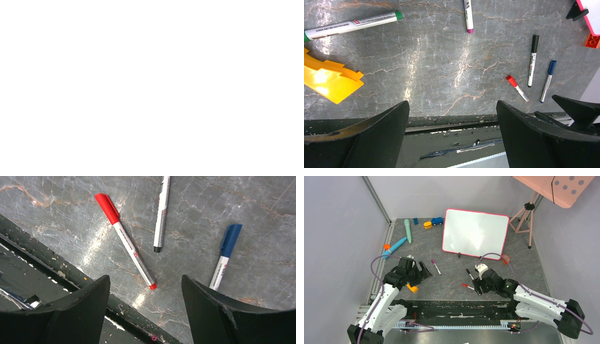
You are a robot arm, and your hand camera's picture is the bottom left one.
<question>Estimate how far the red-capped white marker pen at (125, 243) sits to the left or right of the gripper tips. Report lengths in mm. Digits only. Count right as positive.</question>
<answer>-27</answer>
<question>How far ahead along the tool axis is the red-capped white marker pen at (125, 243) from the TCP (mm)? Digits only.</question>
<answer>59</answer>
